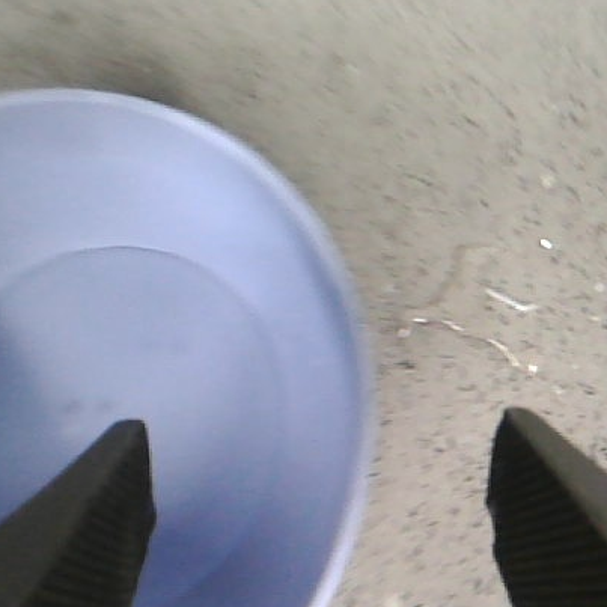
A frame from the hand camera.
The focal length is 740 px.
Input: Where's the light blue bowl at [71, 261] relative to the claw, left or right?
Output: Left, judging by the image.
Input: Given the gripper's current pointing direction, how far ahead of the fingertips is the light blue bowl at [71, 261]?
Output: Close to 11.7 centimetres.
